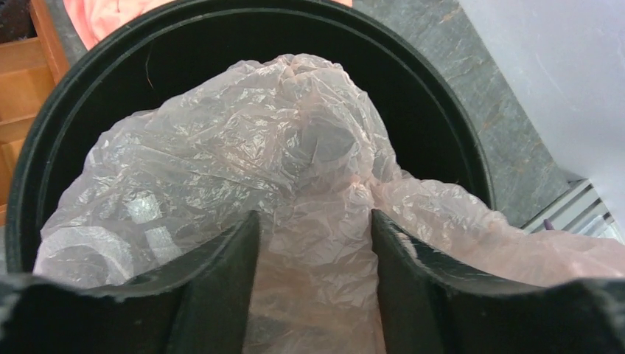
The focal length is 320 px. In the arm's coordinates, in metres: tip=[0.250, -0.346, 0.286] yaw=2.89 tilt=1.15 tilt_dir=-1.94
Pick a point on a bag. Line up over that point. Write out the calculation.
Bag: pixel (295, 155)
Spot straight below the gripper: (313, 217)
Offset right in the image: about -0.013 m
Offset up in the image: about 0.025 m
Image right, in the arm's axes = (cos(yaw), sin(yaw)) = (cos(2.89), sin(2.89)) = (-0.969, 0.249)
Image up, in the arm's axes = (-sin(yaw), cos(yaw)) = (-0.249, -0.969)
Move = offset right * image right + offset up * image up = -0.013 * (-0.969, 0.249) + 0.025 * (-0.249, -0.969) = (0.006, -0.027) m
Goal = tip + move = (0.250, -0.346) + (0.006, -0.027) = (0.256, -0.373) m
Distance to move = sqrt(0.006^2 + (-0.027)^2) = 0.028 m
Lined up to begin with (within 0.02 m)? 0.028 >= 0.02, so no
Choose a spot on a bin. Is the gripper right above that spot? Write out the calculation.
Bin: pixel (442, 95)
Spot straight below the gripper: (313, 217)
Offset right in the image: about 0.084 m
Offset up in the image: about 0.078 m
Image right, in the arm's axes = (cos(yaw), sin(yaw)) = (cos(2.89), sin(2.89)) = (-0.969, 0.249)
Image up, in the arm's axes = (-sin(yaw), cos(yaw)) = (-0.249, -0.969)
Move = offset right * image right + offset up * image up = 0.084 * (-0.969, 0.249) + 0.078 * (-0.249, -0.969) = (-0.101, -0.055) m
Goal = tip + move = (0.250, -0.346) + (-0.101, -0.055) = (0.149, -0.401) m
Distance to move = sqrt((-0.101)^2 + (-0.055)^2) = 0.115 m
Lined up (within 0.02 m)? 0.115 >= 0.02, so no
